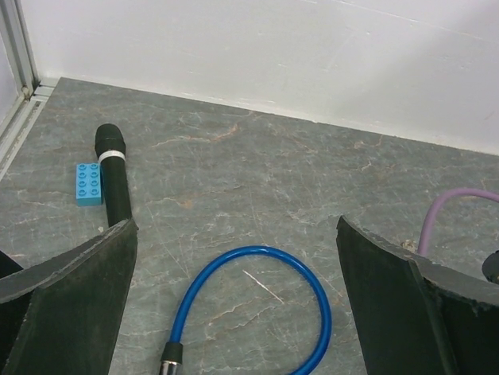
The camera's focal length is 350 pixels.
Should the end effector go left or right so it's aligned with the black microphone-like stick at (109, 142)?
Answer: left
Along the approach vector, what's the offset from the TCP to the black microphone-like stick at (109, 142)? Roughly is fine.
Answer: 30 centimetres
